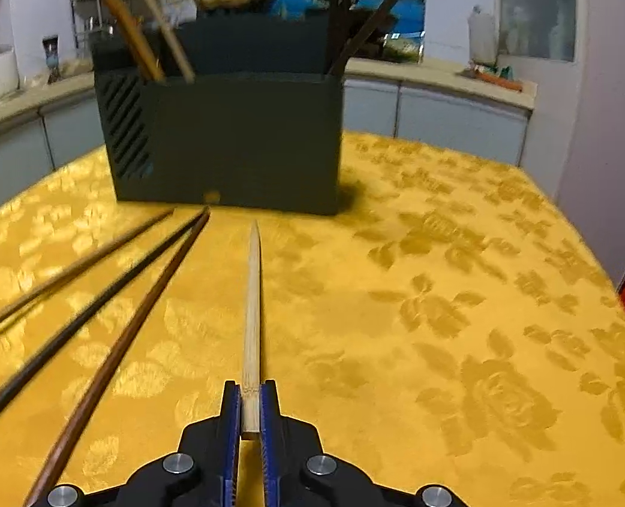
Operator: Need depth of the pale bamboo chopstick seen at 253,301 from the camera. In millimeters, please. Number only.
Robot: 188
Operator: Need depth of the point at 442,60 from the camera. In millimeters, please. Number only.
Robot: 1317
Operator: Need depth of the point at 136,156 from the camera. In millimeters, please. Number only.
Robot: 294
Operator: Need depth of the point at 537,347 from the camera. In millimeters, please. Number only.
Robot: 193
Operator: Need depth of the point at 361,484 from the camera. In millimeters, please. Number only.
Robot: 62
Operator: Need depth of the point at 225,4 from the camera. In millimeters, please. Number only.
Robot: 1045
